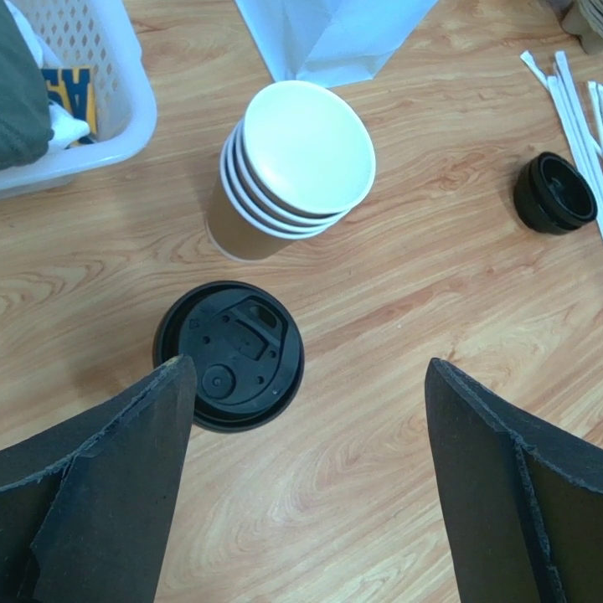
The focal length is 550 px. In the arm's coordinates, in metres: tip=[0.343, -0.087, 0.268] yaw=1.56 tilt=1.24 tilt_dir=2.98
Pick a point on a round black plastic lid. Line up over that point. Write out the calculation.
Round black plastic lid: pixel (228, 325)
Where the gripper would land: (162, 447)
Offset right in the picture ≈ 0.014 m
Offset up in the picture ≈ 0.060 m
Picture right, in the arm's axes = (cos(yaw), sin(yaw)) = (cos(1.56), sin(1.56)) = (0.011, 1.000)
Picture up, in the arm's axes = (-sin(yaw), cos(yaw)) = (-1.000, 0.011)
Move = offset right * picture right + offset up * picture up = 0.014 * (0.011, 1.000) + 0.060 * (-1.000, 0.011) = (-0.060, 0.015) m
Goal = tip + move = (0.343, -0.087) + (-0.060, 0.015) = (0.283, -0.072) m
Distance to move = sqrt((-0.060)^2 + 0.015^2) = 0.062 m
Lined up already (within 0.02 m)? 0.062 >= 0.02, so no
